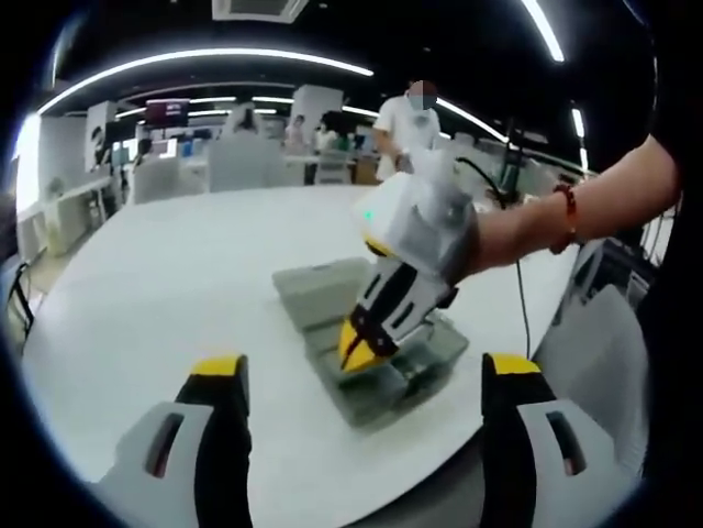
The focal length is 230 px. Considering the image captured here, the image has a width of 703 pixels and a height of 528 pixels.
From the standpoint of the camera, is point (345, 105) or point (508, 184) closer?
point (508, 184)

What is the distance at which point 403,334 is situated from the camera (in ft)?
0.57

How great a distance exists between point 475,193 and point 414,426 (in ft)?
5.10

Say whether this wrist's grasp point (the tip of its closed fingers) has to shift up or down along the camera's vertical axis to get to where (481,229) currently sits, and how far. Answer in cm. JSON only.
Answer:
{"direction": "up", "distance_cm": 7.2}

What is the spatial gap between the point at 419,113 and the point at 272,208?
120.6 centimetres

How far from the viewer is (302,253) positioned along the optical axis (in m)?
0.49

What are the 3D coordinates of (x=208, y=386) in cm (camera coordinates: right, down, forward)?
(-5.9, 5.0, 6.5)

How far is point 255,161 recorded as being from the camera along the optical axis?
1.11 m

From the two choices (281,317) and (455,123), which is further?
(455,123)

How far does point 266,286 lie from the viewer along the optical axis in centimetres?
37.0

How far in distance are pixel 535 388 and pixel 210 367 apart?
137 mm

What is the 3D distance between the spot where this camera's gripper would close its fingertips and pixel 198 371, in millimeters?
85

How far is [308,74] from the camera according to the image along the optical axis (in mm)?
3681

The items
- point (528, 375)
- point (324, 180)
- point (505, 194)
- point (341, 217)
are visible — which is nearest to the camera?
point (528, 375)

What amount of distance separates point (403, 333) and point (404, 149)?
58.05 inches

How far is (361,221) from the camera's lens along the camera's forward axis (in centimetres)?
14.7

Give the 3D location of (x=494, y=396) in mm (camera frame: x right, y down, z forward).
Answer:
(58, 61, 76)

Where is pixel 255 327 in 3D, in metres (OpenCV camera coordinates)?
(-0.145, 0.097, 0.285)

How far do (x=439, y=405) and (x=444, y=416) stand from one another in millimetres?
15

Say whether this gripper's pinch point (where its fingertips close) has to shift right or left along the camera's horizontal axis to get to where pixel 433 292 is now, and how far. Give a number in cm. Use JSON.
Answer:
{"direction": "right", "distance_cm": 5.6}

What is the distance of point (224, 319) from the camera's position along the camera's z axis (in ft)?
0.93

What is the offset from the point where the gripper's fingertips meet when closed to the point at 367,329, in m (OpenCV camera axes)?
(0.008, 0.014, 0.074)

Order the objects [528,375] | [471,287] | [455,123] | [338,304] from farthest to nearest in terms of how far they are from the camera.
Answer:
[455,123] > [471,287] > [338,304] > [528,375]

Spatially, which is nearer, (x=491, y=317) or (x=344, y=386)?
(x=344, y=386)

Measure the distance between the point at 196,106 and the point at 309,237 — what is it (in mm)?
5538

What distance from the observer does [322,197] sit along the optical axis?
3.232 ft

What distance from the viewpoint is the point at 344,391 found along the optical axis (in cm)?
18.3
